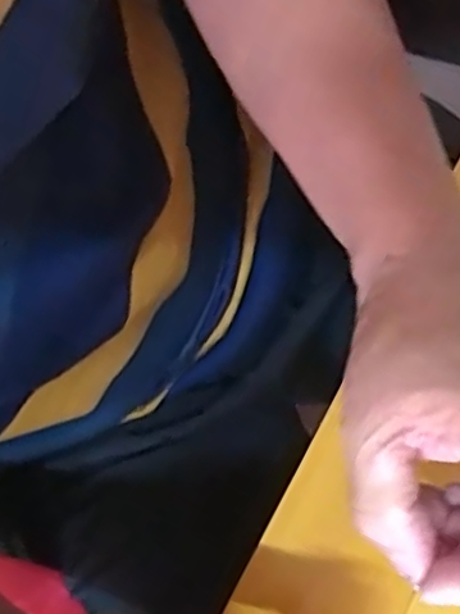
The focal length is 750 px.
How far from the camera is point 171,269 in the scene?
0.386 metres

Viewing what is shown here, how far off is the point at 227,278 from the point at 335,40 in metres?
0.176

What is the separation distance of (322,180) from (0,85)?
11.9cm

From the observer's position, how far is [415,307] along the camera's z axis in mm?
256

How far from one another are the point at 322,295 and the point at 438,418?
0.846 feet

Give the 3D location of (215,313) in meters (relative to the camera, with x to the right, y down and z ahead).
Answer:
(-0.007, 0.006, 0.462)

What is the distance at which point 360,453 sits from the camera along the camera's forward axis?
24.8 cm

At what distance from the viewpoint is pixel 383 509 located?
0.241 m

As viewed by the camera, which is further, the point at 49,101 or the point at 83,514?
the point at 83,514

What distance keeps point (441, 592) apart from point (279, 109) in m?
0.211

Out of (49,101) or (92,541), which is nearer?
(49,101)

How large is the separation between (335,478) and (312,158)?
0.463 ft

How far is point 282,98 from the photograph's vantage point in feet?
1.093

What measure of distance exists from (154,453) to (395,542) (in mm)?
219

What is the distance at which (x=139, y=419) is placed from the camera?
438 millimetres

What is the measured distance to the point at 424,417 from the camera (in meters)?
0.237

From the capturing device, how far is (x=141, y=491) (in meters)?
0.425

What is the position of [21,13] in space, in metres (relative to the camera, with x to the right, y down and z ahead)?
(-0.063, -0.088, 0.266)

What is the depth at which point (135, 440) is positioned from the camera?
0.435 meters

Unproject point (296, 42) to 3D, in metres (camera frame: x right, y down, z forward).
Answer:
(0.028, -0.102, 0.321)
